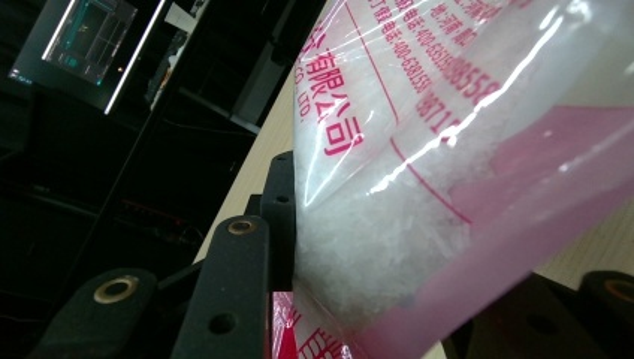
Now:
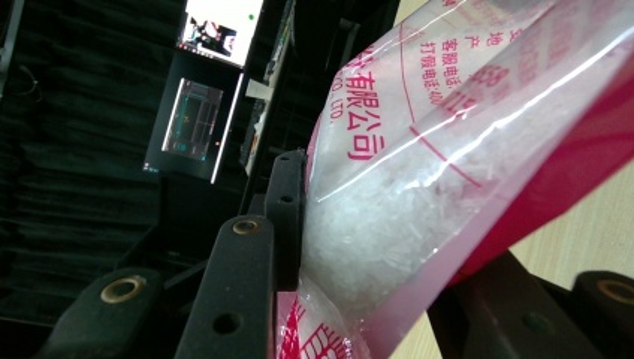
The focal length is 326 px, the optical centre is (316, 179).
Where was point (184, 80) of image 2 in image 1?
out of view
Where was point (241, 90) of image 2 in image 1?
[160, 14]
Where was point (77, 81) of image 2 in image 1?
out of view
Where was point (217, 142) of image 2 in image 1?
[120, 68]
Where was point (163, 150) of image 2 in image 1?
[44, 59]
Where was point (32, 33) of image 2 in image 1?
out of view
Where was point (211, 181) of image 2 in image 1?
[105, 112]
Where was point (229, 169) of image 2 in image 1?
[131, 104]
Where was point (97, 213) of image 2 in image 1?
out of view
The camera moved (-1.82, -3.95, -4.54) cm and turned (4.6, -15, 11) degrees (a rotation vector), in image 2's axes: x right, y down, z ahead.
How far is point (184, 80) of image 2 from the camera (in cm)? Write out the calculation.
Match in image 1: out of view, so can't triangulate
Depth ≈ 158.7 cm
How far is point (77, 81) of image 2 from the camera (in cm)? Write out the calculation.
Match in image 1: out of view, so can't triangulate
Depth ≈ 184.2 cm
